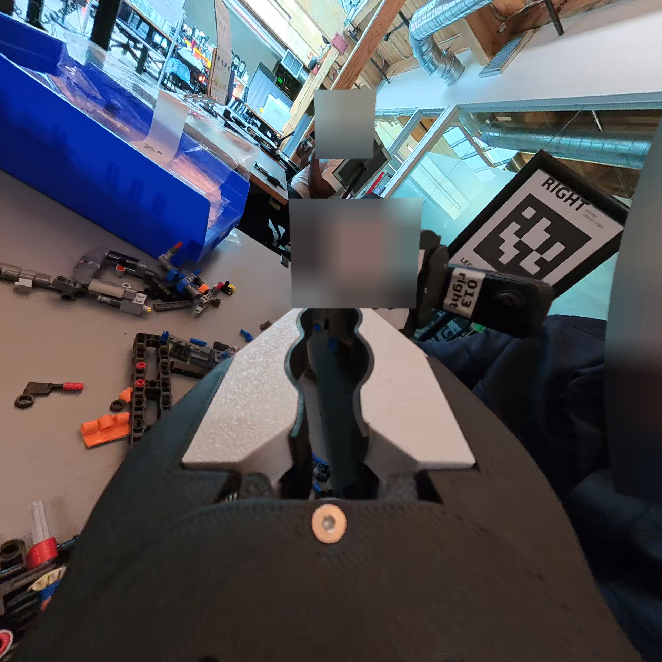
How far from the camera would you say the spot at (329, 493) is in cm? A rough figure will do.
Roughly 24 cm

Which sits in front relative to the camera, the table at (53, 465) or the spot at (654, 31)?
The table at (53, 465)

Which is the closer of the two, the spot at (7, 106) or the spot at (451, 409)?
The spot at (451, 409)

From the table at (53, 465), how far is the spot at (237, 417) in cm? A rough figure will do.
Roughly 16 cm

For my depth test, please say which of the spot at (237, 417) and the spot at (577, 524) is the farther object.
The spot at (577, 524)

